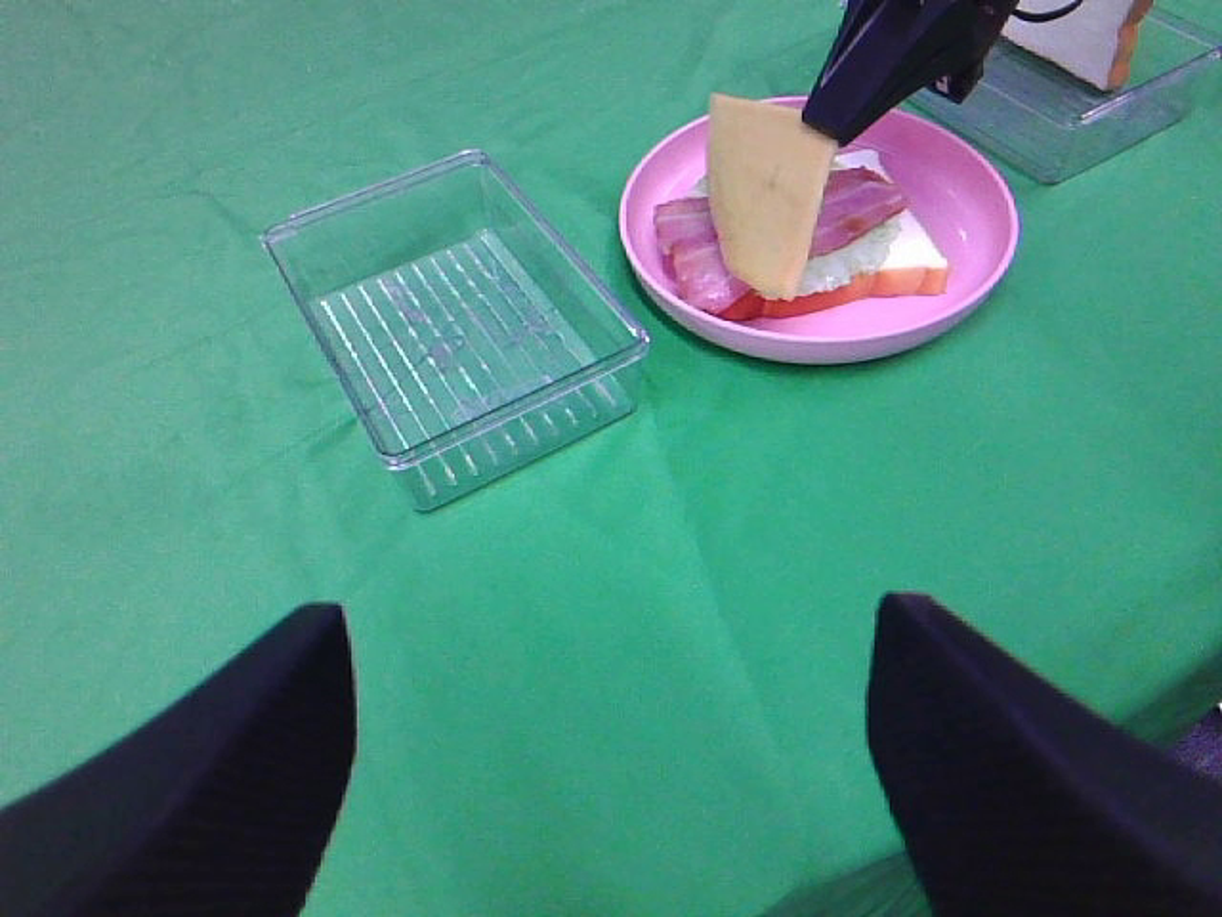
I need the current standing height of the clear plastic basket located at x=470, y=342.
I'd say 0.050 m.
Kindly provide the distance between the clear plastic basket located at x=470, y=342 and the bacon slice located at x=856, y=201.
Close to 0.223 m.
